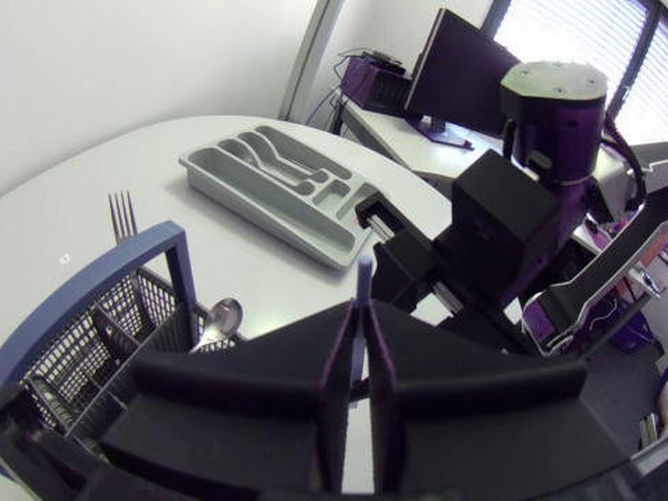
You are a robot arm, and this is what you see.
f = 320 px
<question>Tell me how far into the scene point (157, 63) sits, measured from the camera. (Unit: m) Digits only.</question>
<answer>0.583</answer>
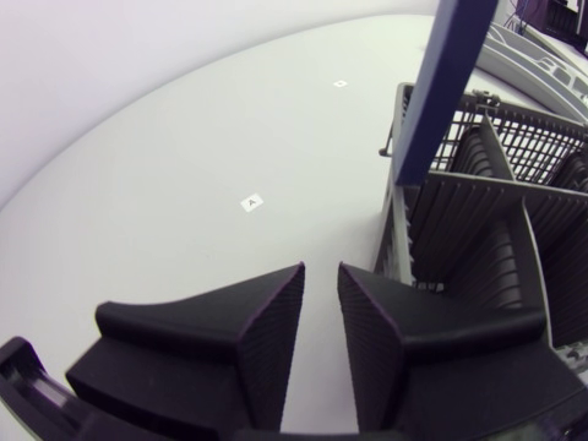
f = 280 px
<question>Tell me how far into the scene point (439, 26) sits, measured from the camera. (Unit: m) Digits only.</question>
<answer>0.051</answer>
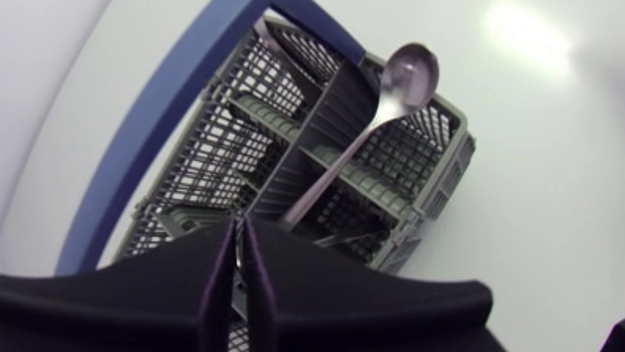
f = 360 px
<question>Tell me how far into the scene point (8, 41) sits, measured from the camera. (Unit: m) Digits only.</question>
<answer>0.403</answer>
